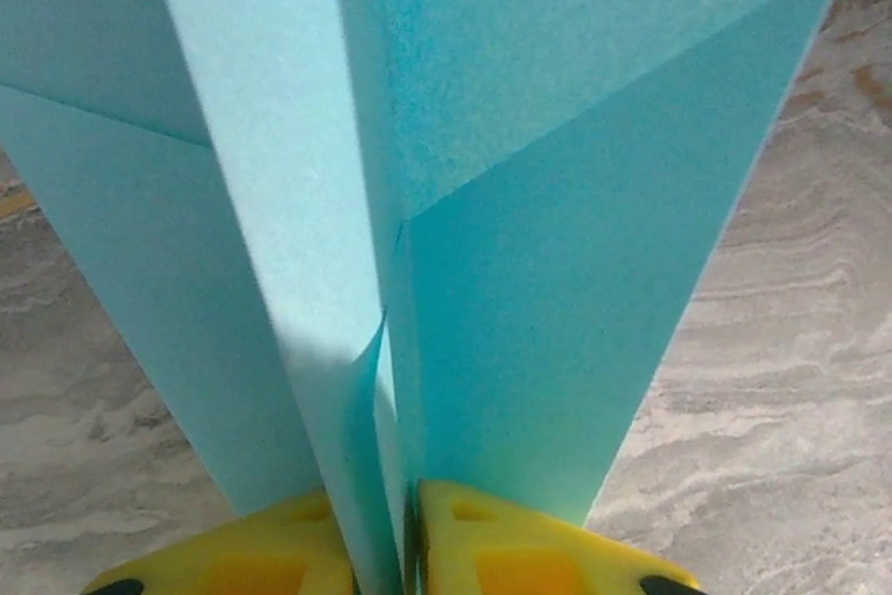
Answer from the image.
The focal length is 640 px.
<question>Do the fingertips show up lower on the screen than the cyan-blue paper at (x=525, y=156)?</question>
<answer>Yes.</answer>
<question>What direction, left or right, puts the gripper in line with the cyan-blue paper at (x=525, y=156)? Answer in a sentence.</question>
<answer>The cyan-blue paper at (x=525, y=156) lies to the gripper's right.</answer>
